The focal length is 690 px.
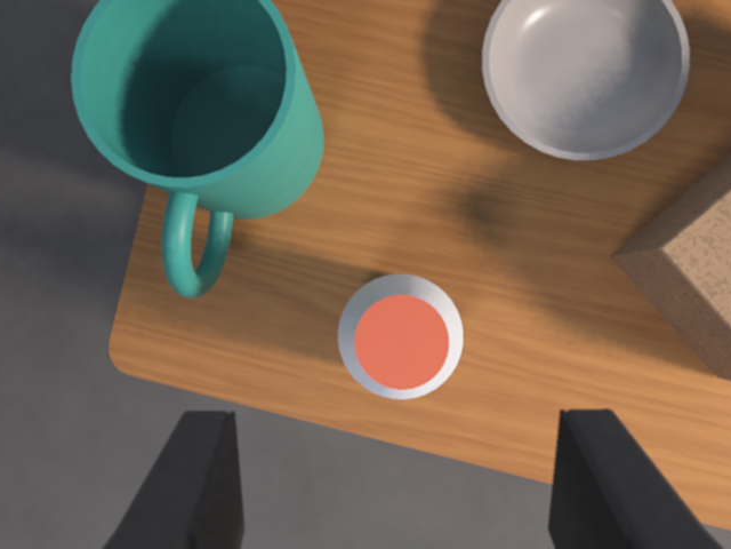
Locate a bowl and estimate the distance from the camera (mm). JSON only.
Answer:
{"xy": [585, 72], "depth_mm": 314}

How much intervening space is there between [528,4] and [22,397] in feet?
0.96

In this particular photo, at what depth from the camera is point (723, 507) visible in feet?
1.02

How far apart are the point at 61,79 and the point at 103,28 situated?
0.369 ft

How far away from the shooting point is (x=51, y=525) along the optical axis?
320mm

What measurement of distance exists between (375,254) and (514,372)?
82mm

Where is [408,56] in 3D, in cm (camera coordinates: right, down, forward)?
(2.0, -10.0, 32.1)

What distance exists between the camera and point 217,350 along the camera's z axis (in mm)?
320

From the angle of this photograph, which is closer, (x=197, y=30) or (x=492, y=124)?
(x=197, y=30)

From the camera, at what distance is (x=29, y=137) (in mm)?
326

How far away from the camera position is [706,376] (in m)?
0.31

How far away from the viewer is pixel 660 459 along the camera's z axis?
31.3 centimetres

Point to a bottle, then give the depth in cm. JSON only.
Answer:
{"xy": [400, 336], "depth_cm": 22.0}

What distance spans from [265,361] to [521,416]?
0.12m

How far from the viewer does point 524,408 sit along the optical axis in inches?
12.40

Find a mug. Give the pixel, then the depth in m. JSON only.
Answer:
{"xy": [199, 116], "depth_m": 0.319}

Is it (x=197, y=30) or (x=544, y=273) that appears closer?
(x=197, y=30)

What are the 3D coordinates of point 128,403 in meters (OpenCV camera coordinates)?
(-0.111, 0.060, 0.321)

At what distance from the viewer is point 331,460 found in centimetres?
31.7
